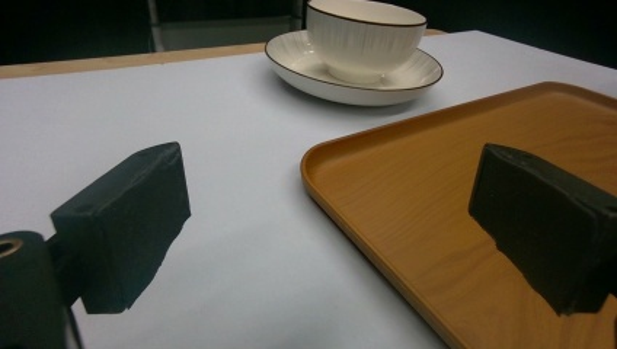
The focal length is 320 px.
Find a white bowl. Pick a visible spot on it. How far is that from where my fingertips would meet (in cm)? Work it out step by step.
Where the fingertips would meet: pixel (322, 160), depth ≈ 10.8 cm
White bowl: pixel (365, 32), depth ≈ 26.3 cm
Ahead = object depth - fingertip depth = 26.3 - 10.8 = 15.5 cm
Right of the fingertips ≈ 4.3 cm
Down from the fingertips ≈ -11.4 cm
Straight-line distance = √(ahead² + right² + down²) = √(15.5² + 4.3² + (-11.4)²) = 19.7 cm
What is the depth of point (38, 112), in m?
0.237
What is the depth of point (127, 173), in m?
0.068
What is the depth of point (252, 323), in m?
0.125
